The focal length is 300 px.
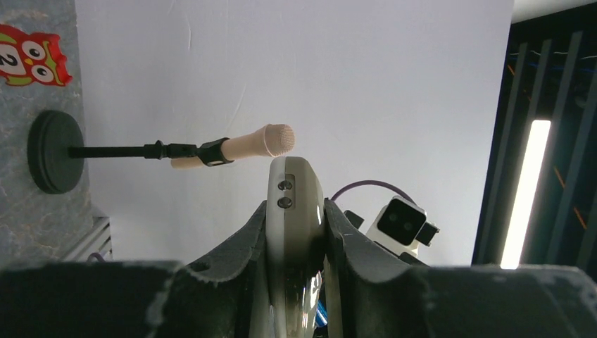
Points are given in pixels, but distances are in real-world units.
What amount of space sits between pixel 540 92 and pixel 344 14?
5.625 feet

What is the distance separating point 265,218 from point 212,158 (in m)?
0.386

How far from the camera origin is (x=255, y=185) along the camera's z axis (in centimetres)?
67.6

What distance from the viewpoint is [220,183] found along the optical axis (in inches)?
25.84

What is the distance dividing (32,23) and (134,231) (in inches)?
16.05

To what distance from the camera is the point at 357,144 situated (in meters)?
0.715

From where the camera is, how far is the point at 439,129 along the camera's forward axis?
75.6 cm

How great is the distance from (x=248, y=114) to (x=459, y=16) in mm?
544

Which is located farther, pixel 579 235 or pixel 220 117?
pixel 579 235

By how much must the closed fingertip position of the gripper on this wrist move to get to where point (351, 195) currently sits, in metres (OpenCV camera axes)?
(0.120, 0.044, 0.591)

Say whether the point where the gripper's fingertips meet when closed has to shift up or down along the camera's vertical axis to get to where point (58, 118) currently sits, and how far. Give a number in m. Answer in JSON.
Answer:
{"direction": "up", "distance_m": 0.087}

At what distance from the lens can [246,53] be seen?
0.616m

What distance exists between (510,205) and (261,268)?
2.381m

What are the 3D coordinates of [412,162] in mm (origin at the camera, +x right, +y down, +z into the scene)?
(275, -17, 758)

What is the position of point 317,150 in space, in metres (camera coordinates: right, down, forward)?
(0.032, -0.043, 0.695)

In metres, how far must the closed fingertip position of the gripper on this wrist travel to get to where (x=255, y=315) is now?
0.073

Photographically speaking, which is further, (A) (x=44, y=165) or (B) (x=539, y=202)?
(B) (x=539, y=202)

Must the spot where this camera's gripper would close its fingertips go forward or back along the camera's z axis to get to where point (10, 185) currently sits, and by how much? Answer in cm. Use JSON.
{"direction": "forward", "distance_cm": 18.6}

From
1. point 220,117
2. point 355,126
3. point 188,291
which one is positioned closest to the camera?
point 188,291

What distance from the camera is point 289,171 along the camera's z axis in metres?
0.117

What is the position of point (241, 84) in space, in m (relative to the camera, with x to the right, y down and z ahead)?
(-0.128, -0.174, 0.627)

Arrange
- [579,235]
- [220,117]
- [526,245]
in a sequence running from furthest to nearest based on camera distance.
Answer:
[526,245], [579,235], [220,117]

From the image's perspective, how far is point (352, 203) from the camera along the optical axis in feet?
2.443

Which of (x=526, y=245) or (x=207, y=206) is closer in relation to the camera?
(x=207, y=206)

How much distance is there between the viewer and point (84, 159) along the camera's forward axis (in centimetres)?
47.3

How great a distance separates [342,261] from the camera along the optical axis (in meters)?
0.081

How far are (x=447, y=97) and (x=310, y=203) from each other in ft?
2.455
